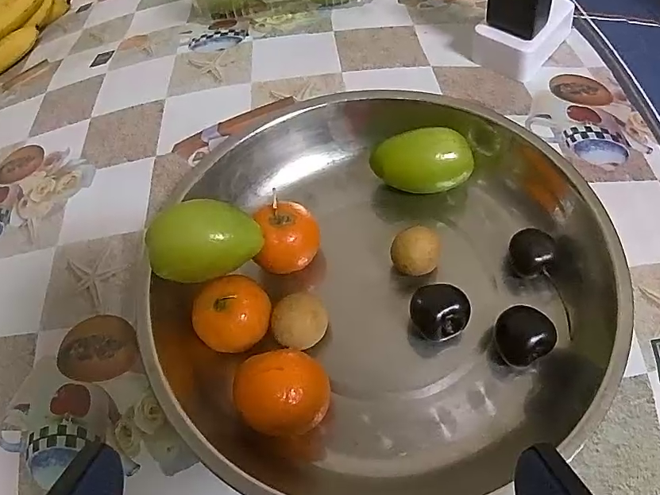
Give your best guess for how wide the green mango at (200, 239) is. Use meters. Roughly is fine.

0.05 m

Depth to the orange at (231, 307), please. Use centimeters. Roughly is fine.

22 cm

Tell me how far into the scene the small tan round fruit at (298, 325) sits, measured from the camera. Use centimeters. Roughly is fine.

22 cm

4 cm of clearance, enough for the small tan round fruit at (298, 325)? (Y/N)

Y

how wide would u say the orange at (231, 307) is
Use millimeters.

36 mm

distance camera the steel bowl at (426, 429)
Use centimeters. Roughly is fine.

21 cm

